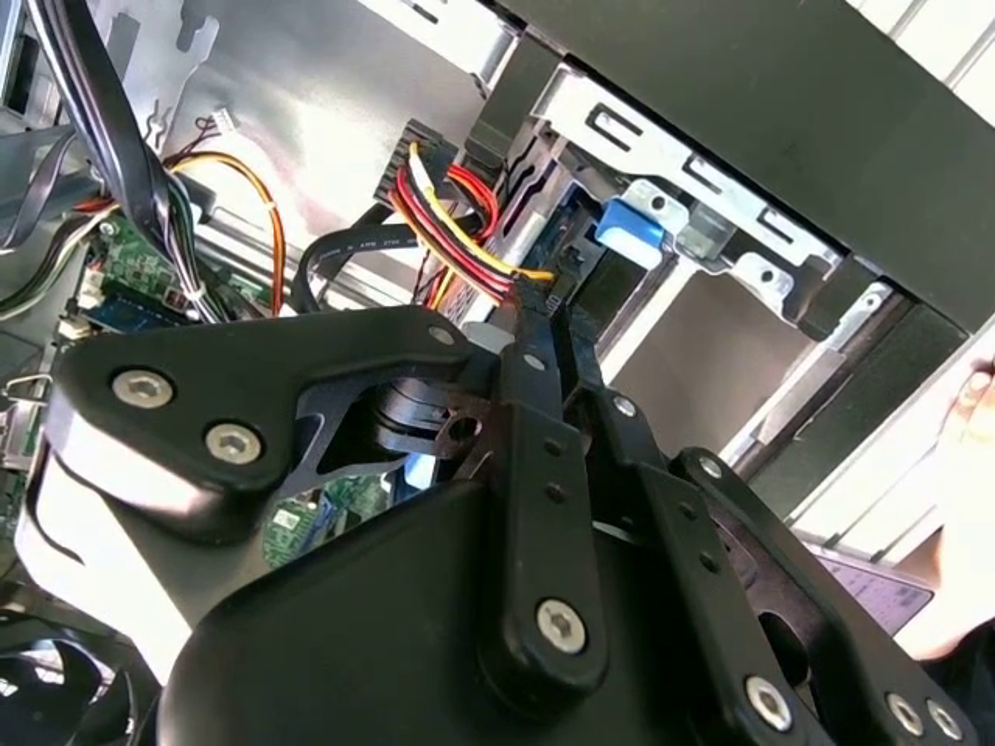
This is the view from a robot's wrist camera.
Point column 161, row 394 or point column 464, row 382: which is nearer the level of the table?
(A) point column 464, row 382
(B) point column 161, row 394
(A)
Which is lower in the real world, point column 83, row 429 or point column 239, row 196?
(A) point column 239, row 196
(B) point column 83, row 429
(A)
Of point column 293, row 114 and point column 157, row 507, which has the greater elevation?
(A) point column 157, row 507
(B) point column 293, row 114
(A)
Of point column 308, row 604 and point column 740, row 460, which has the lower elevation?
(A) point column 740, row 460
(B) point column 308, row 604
(A)
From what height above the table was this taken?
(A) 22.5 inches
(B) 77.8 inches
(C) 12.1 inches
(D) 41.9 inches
(C)
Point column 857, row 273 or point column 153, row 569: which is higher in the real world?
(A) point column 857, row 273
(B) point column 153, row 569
(B)
